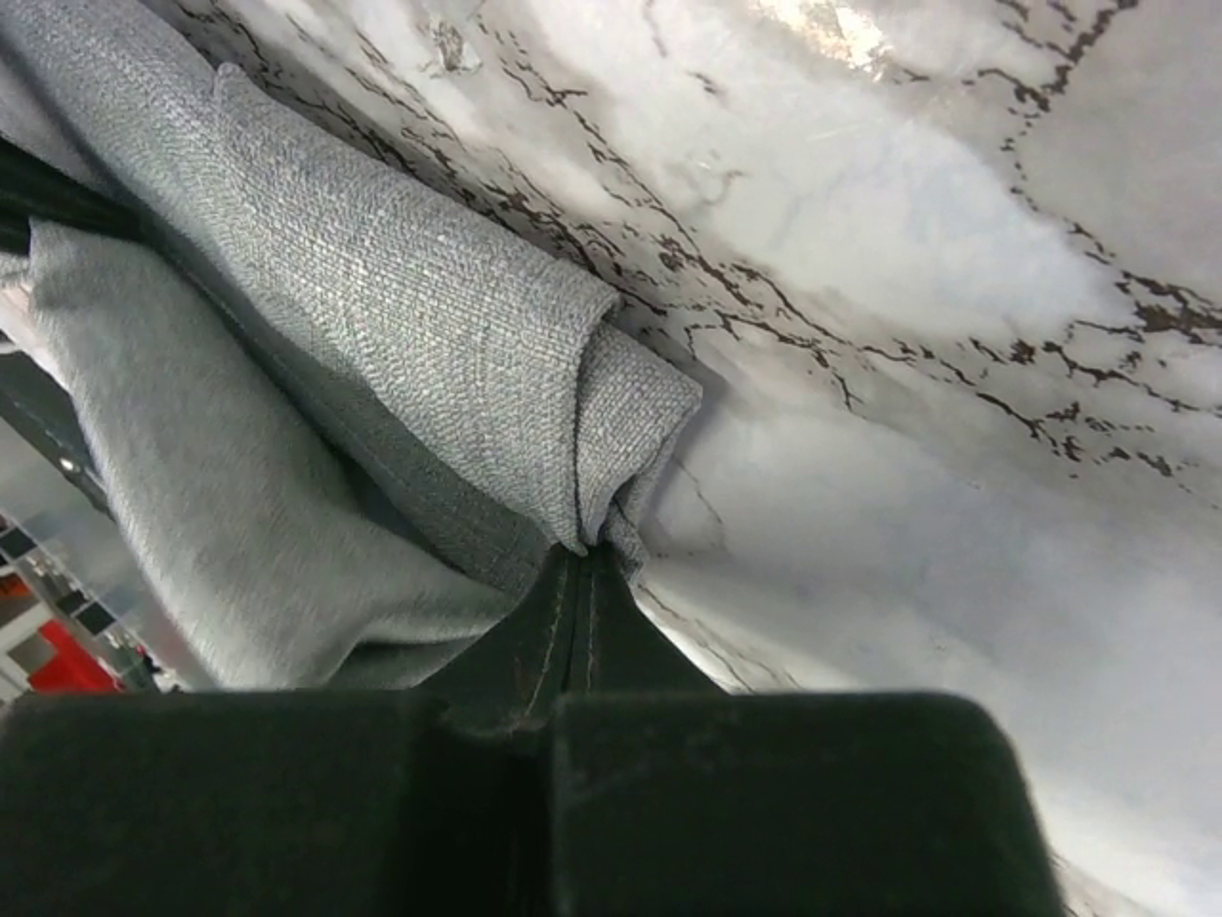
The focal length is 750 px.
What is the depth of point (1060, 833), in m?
0.126
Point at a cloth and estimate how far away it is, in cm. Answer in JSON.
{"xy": [455, 358], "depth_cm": 11.3}
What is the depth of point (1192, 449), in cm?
7.8
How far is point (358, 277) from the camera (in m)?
0.114
